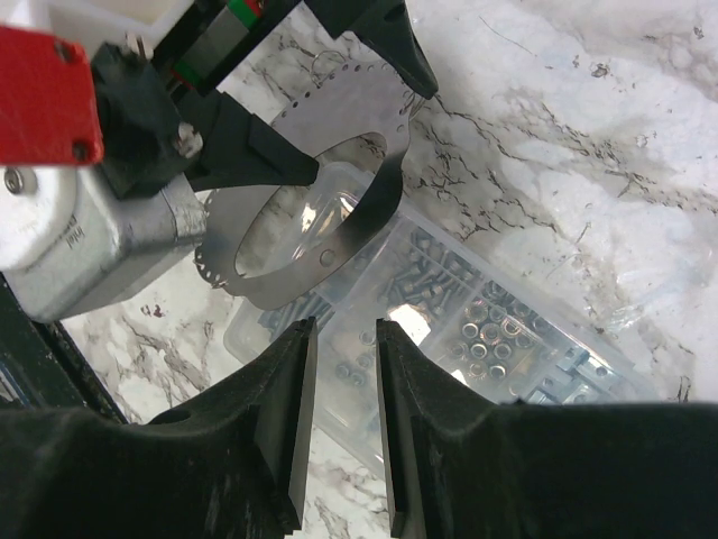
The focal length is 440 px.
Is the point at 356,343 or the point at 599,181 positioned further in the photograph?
the point at 356,343

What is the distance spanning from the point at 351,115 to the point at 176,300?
0.617 ft

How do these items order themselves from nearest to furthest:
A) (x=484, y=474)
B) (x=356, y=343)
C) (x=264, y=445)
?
(x=484, y=474) < (x=264, y=445) < (x=356, y=343)

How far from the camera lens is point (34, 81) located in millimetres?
64

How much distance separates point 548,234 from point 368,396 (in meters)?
0.151

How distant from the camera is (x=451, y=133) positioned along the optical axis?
0.250 metres

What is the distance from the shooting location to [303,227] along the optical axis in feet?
0.927

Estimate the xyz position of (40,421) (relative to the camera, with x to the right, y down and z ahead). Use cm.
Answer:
(-2.5, 1.1, 3.3)

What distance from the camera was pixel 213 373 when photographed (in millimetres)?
330

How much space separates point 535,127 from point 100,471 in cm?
25.1

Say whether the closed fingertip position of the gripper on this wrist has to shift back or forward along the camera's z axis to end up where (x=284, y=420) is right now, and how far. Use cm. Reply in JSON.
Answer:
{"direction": "back", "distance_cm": 6.0}

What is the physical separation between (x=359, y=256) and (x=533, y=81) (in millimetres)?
136

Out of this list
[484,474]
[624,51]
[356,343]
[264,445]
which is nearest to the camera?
[484,474]

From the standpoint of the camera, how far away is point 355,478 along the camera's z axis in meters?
0.309

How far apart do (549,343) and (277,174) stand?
0.177 m

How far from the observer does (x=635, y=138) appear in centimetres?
22.4

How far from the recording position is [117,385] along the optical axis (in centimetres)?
36.2

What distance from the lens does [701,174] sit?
0.715 ft

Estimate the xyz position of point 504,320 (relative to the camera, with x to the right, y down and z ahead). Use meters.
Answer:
(0.082, 0.028, 0.255)

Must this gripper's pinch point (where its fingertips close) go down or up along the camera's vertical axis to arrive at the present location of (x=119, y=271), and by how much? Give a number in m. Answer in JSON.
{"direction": "up", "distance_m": 0.020}

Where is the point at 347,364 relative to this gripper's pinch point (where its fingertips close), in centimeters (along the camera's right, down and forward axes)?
(-0.4, 4.1, 14.1)

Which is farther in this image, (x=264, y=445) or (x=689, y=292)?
(x=689, y=292)

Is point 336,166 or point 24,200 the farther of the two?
point 336,166

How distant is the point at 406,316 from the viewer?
0.270 m

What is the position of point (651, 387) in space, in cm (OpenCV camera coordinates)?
(16.0, 6.4, 24.1)

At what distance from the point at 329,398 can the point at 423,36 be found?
23.3 centimetres

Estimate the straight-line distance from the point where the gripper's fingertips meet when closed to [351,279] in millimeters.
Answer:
125
